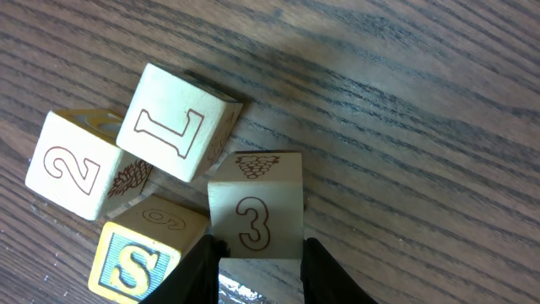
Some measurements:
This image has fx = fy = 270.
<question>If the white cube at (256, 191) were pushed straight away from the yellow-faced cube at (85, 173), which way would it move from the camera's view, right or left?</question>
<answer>right</answer>
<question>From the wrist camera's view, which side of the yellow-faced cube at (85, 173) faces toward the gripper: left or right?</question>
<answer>right</answer>
